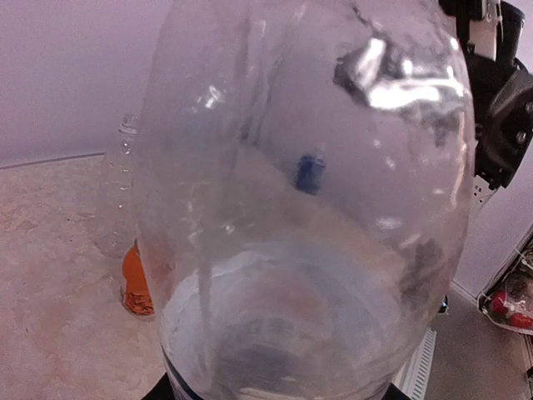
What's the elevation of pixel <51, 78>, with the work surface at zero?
17.5 centimeters.
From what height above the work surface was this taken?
33.3 centimeters.
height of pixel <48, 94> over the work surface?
13.9 centimeters.
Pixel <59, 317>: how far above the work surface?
0.0 centimeters.
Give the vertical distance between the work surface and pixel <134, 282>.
6.4 centimeters.
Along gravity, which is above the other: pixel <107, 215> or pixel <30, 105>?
Pixel <30, 105>.
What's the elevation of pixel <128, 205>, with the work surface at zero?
9.2 centimeters.
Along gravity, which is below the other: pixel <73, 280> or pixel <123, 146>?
Pixel <73, 280>.
